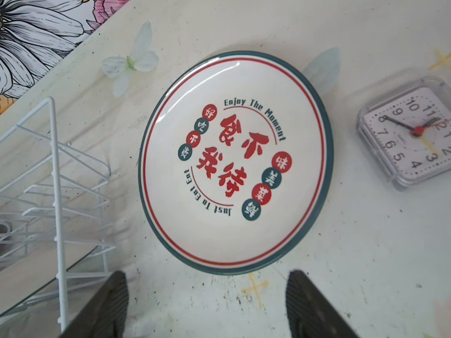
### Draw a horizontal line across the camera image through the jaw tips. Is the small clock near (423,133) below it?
no

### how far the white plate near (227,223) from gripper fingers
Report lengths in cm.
15.4

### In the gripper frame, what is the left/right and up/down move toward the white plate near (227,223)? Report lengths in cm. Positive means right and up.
+2.3, -9.1

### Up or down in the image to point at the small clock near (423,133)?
up

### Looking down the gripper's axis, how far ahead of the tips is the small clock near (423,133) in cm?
9.5

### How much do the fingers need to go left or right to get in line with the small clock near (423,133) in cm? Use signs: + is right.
+14.9

